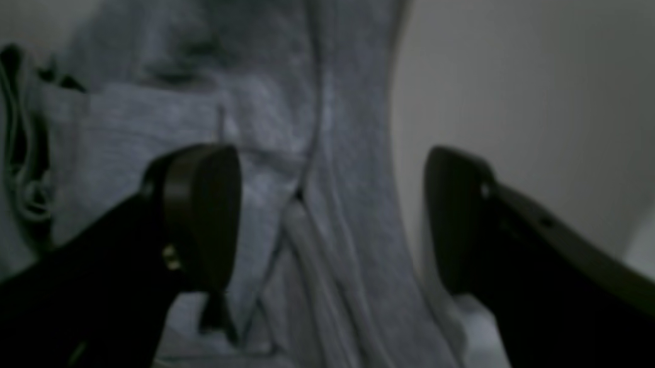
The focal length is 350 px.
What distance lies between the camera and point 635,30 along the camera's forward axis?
0.087 m

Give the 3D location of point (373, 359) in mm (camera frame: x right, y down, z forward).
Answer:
(17, 64, 123)

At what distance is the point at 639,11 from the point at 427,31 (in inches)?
2.11

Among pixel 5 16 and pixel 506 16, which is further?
pixel 5 16

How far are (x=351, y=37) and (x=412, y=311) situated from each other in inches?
4.19

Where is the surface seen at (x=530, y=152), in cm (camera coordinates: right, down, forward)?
(6.2, -1.0, 10.4)

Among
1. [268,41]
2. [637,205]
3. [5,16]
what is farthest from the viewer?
[5,16]

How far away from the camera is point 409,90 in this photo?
11.9 cm

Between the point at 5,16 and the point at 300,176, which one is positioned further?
the point at 5,16

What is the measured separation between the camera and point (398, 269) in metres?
0.132

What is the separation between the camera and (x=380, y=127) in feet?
0.420

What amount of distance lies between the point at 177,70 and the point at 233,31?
0.100 feet

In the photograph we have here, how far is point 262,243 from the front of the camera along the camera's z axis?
131 mm

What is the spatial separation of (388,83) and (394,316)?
0.085 metres

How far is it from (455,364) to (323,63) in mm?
125

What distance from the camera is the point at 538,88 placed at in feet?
0.329

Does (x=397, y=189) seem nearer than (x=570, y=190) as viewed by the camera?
No

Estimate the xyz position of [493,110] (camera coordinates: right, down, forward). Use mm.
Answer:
(52, -23, 107)

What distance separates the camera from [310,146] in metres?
0.123

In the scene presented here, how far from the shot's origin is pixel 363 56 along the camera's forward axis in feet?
0.417

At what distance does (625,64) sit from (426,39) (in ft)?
0.178

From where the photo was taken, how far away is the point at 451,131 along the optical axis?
114 mm

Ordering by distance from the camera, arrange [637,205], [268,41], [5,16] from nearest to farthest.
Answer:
[637,205] → [268,41] → [5,16]
